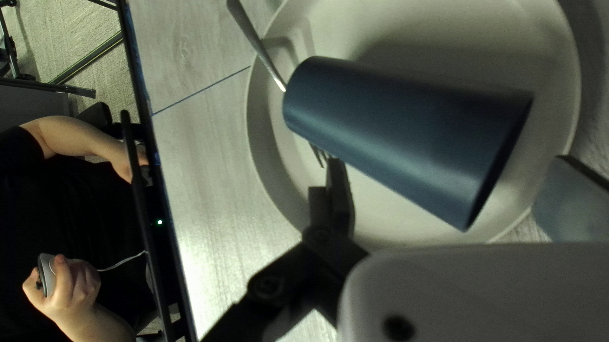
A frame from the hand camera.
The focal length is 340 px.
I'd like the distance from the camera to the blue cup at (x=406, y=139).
18.6 centimetres.

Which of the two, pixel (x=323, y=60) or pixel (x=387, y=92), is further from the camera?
Pixel (x=323, y=60).

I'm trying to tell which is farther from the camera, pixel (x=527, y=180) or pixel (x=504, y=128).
Pixel (x=527, y=180).

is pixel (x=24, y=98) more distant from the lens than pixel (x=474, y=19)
Yes.

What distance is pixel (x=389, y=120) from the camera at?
19.2 centimetres.

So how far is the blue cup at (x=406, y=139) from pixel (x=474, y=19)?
11.6 centimetres.

